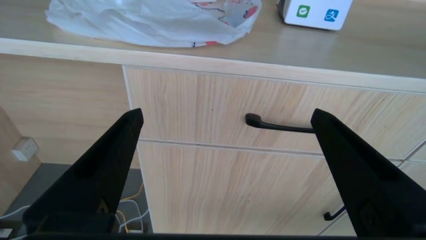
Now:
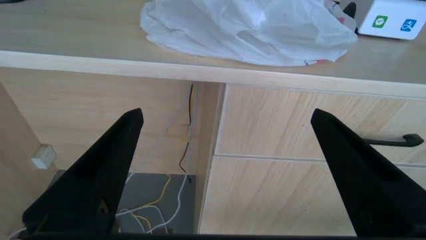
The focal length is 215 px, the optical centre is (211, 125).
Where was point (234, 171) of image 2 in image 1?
[160, 156]
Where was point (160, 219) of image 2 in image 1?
[136, 213]
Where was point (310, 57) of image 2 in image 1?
[194, 38]
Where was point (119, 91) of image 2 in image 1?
[92, 85]
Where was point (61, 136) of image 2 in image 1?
[41, 129]
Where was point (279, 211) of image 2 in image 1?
[222, 202]
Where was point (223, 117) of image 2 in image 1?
[131, 100]
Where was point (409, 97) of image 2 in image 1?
[311, 80]
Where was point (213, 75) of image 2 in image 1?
[103, 56]
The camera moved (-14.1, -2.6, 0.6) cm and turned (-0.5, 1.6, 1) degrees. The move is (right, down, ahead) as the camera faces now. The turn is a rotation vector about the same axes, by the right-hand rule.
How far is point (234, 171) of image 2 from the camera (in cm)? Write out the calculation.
Match in image 1: (160, 156)
Lens distortion: small
Corrected for the turn = (160, 156) rotated by (0.5, -1.6, -1) degrees = (154, 155)
Shift in x = 154 - 234 = -80 px
Pixels from centre = 154 - 211 = -57 px
Depth = (focal length * move right - pixels from centre * move ahead) / shift = (215 * (-14.1) - (-57) * 0.6) / (-80) = (-3031.5 - (-34.2)) / (-80) = -2997.3 / (-80) = 37.5 cm
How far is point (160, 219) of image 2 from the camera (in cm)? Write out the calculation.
Match in image 1: (136, 213)
Lens distortion: small
Corrected for the turn = (136, 213) rotated by (0.5, -1.6, -1) degrees = (131, 213)
Shift in x = 131 - 160 = -29 px
Pixels from centre = 131 - 211 = -80 px
Depth = (focal length * move right - pixels from centre * move ahead) / shift = (215 * (-14.1) - (-80) * 0.6) / (-29) = (-3031.5 - (-48)) / (-29) = -2983.5 / (-29) = 102.9 cm
